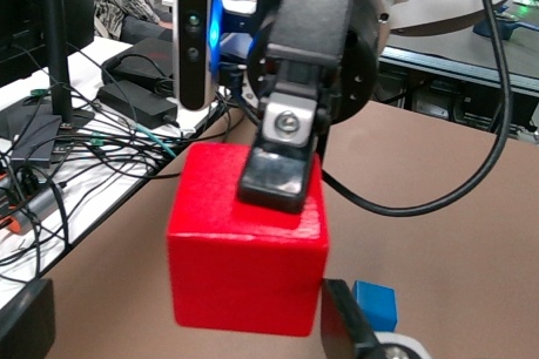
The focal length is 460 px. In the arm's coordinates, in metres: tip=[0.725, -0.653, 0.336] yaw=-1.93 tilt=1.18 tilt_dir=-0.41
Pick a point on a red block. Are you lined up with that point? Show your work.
Red block: at (246, 262)
Where the gripper would land if lowered vertically: (189, 289)
Gap right in the image ~ 0.019 m
Gap up in the image ~ 0.000 m
Image right, in the arm's axes = (cos(yaw), sin(yaw)) = (cos(-1.93), sin(-1.93)) = (-0.352, -0.936)
Image up, in the arm's axes = (-sin(yaw), cos(yaw)) = (0.936, -0.352)
Move = gap right * image right + gap up * image up = 0.019 * (-0.352, -0.936) + 0.000 * (0.936, -0.352) = (-0.007, -0.018) m
Target = tip + move = (0.725, -0.653) + (-0.007, -0.018) = (0.718, -0.671) m
Length of the move = sqrt((-0.007)**2 + (-0.018)**2) = 0.019 m
Lined up (within 0.02 m)? 0.019 < 0.02, so yes
